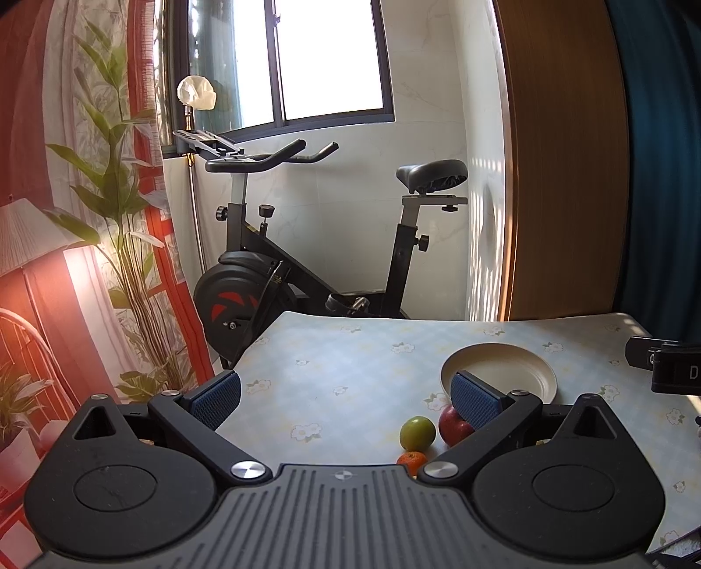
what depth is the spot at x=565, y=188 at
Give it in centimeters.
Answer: 54.8 cm
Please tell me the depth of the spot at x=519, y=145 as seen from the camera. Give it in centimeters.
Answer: 53.7 cm
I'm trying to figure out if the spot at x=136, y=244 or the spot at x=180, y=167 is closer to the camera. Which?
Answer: The spot at x=136, y=244
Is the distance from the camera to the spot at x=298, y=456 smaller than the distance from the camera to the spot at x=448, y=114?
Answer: Yes
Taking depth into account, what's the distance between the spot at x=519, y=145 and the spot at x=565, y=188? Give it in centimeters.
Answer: 13.9 cm
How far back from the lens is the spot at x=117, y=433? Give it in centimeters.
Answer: 6.2 cm
